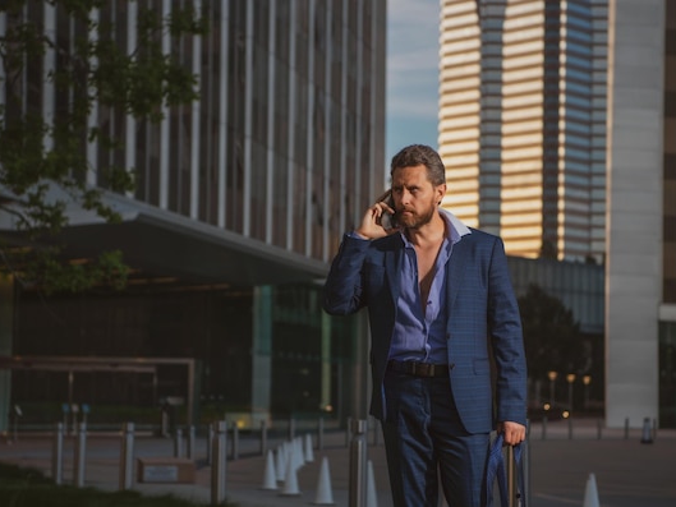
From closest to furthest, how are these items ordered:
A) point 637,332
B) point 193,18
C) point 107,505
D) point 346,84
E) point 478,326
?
point 478,326
point 107,505
point 193,18
point 346,84
point 637,332

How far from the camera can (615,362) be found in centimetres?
6995

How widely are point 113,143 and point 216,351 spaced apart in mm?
27081

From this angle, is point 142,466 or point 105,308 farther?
point 105,308

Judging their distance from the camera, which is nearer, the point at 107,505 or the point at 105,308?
the point at 107,505

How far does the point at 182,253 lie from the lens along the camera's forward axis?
119 feet

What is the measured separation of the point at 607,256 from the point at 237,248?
1505 inches

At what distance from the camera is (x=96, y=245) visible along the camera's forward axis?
32988 mm

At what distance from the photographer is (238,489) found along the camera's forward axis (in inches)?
793

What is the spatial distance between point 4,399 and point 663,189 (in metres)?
38.7

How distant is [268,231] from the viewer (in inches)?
1782

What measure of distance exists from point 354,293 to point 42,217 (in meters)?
12.8

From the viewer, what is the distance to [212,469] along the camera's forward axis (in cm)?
1562

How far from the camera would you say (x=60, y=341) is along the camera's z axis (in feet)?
144

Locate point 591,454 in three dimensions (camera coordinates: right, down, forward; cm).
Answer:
(588, 467, 3631)

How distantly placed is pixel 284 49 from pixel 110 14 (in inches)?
498

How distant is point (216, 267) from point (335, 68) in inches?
619

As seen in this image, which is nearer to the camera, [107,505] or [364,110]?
[107,505]

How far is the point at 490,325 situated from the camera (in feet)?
20.2

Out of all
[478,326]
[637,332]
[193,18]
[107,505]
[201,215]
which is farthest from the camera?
[637,332]

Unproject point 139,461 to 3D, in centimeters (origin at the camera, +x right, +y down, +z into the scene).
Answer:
(-260, 273, 2037)

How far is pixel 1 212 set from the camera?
29.0 m

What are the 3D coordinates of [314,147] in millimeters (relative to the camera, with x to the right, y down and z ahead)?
(-748, -3450, 50651)
